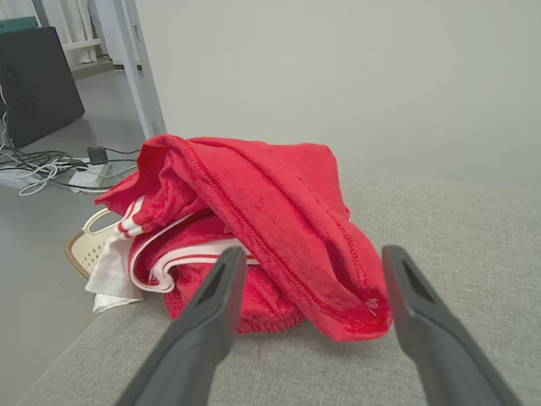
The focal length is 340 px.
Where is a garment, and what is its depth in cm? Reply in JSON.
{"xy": [218, 193], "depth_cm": 20.4}
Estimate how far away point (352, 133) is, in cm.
76.0
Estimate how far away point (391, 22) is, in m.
0.62
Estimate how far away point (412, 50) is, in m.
0.64
